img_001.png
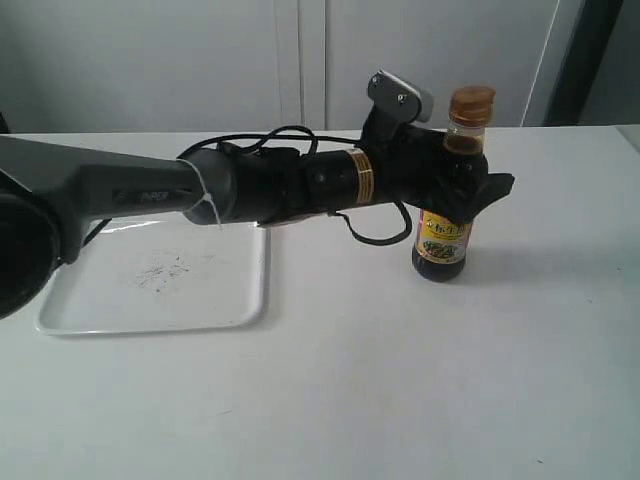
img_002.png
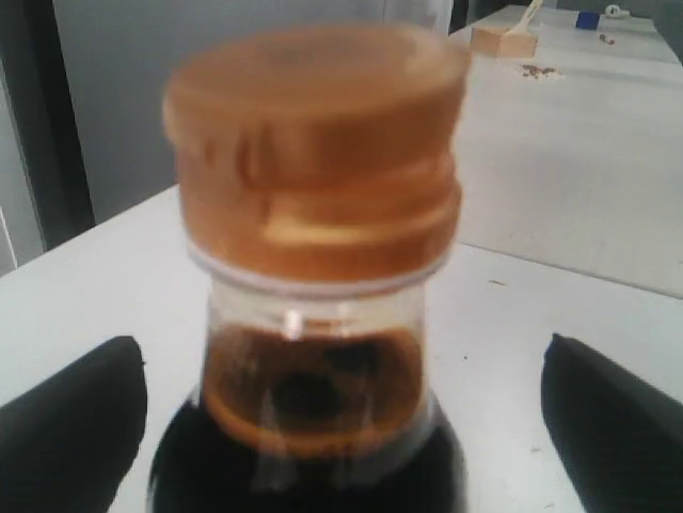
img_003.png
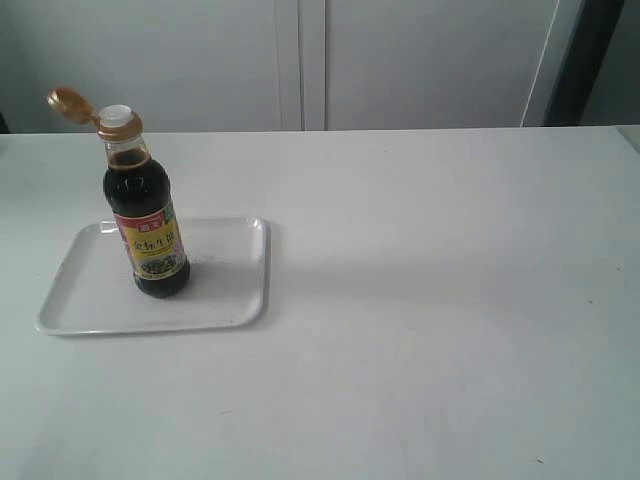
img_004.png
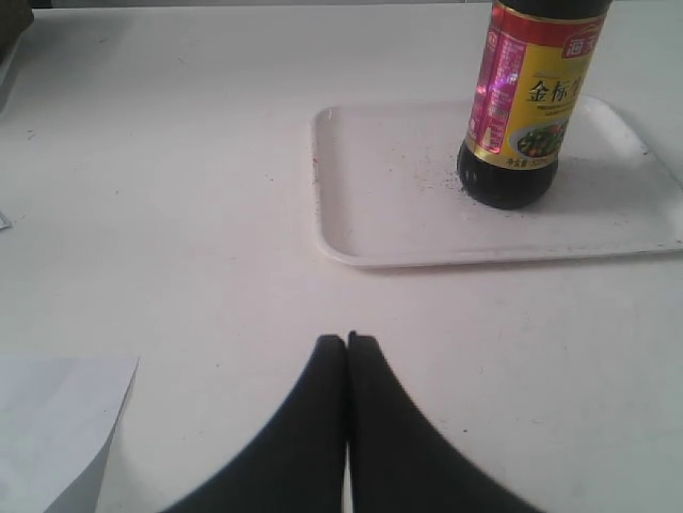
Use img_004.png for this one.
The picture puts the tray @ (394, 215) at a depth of 36.4 cm.
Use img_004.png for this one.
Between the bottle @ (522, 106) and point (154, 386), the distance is 25.5 cm.
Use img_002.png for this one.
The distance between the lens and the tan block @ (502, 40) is 129.5 cm.
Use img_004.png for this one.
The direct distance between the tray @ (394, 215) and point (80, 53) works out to 40.8 cm.
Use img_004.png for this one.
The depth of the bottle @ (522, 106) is 31.0 cm.
